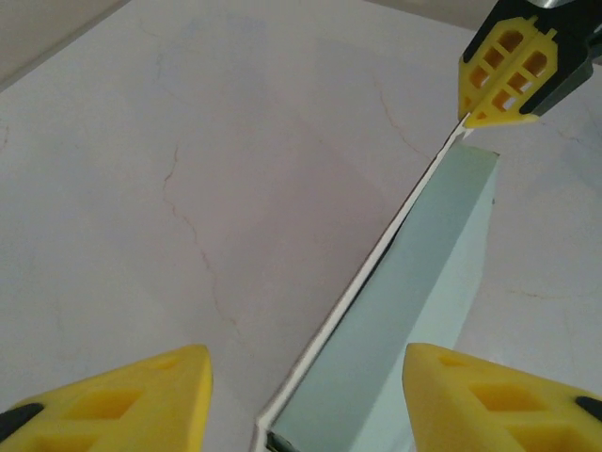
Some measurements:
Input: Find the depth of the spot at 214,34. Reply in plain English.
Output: Estimated at 50.3 cm.
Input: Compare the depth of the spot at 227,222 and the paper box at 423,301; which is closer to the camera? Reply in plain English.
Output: Closer: the paper box at 423,301
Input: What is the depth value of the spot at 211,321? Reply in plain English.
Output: Maybe 28.6 cm.
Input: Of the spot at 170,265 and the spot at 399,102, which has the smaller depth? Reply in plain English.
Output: The spot at 170,265 is nearer.
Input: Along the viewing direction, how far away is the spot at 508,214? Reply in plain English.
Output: About 36.9 cm from the camera.
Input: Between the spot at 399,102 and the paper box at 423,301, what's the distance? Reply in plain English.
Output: Estimated: 34.9 cm.
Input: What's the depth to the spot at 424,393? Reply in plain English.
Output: 7.9 cm.
